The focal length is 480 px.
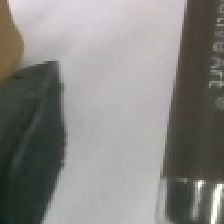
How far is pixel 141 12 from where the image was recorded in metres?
0.351

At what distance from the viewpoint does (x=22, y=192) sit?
79 mm

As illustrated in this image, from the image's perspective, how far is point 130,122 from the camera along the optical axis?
27.1cm

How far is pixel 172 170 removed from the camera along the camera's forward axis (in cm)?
9.0

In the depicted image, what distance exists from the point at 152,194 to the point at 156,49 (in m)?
0.117

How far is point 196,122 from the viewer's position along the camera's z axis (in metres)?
0.089

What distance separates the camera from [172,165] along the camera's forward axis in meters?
0.090

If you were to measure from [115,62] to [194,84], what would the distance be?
219mm

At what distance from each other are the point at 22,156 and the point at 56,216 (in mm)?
155

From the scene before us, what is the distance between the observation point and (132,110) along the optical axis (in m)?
0.276

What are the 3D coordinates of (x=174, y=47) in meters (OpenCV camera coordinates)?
(0.043, -0.044, 0.321)

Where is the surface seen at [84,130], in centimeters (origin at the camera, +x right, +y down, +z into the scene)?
(-1.4, 1.0, 26.5)

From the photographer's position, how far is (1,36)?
26.6 centimetres

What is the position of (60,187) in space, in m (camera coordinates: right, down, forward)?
(-0.024, 0.036, 0.238)

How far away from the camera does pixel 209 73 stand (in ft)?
0.295

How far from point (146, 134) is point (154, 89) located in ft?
0.125
